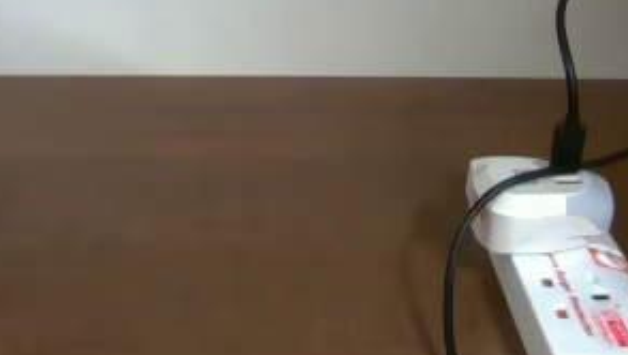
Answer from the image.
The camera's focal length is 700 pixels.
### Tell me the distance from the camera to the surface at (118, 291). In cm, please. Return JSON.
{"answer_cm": 36.9}

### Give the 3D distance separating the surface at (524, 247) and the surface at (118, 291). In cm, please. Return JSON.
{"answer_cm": 21.4}

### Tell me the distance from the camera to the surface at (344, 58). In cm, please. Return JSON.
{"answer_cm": 61.9}

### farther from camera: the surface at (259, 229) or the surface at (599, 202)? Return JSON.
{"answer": "surface at (259, 229)"}

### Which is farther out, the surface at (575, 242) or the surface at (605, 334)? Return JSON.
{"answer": "surface at (575, 242)"}

